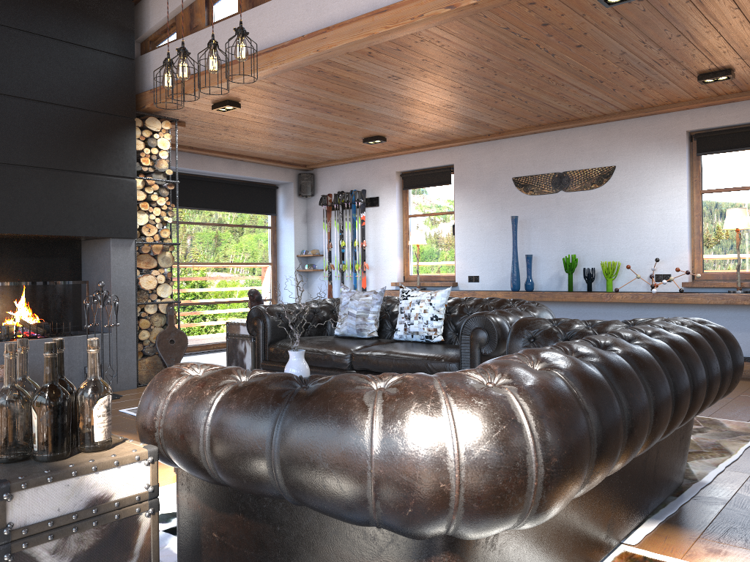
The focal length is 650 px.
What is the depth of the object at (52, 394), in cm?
160.3
